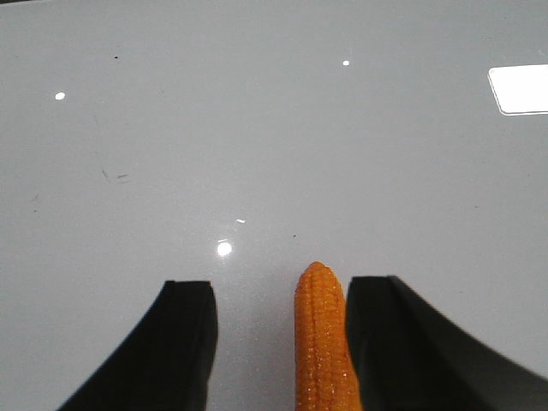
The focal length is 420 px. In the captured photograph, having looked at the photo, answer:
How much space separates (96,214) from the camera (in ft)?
1.387

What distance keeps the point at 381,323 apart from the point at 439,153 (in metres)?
0.355

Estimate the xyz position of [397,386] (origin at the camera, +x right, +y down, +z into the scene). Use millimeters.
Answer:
(24, 36, 81)

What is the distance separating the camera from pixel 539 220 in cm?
36.0

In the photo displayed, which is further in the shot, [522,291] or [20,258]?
[20,258]

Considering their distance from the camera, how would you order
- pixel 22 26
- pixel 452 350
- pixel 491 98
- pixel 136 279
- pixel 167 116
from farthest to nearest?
pixel 22 26 > pixel 167 116 > pixel 491 98 > pixel 136 279 > pixel 452 350

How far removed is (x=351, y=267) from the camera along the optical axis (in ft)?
1.170

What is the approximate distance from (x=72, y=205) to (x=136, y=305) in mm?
143

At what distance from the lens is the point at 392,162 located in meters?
0.416

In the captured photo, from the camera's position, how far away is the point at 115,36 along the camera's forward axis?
61.1 centimetres

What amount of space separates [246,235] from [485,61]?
1.123ft

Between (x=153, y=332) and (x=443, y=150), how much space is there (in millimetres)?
388

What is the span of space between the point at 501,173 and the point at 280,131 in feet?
0.719

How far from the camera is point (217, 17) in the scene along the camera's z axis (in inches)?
23.91

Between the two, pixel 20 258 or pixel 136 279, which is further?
pixel 20 258

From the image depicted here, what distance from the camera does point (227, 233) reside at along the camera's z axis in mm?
392

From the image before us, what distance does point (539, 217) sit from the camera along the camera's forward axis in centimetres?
36.2

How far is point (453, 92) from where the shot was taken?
0.462m

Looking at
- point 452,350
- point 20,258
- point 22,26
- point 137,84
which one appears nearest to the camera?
point 452,350

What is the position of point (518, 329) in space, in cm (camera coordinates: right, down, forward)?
(18.1, 9.8, 31.2)

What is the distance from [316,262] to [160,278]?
0.456 feet

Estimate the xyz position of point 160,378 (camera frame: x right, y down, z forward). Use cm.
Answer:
(-2.1, 3.4, 7.9)

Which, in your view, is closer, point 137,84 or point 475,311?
point 475,311
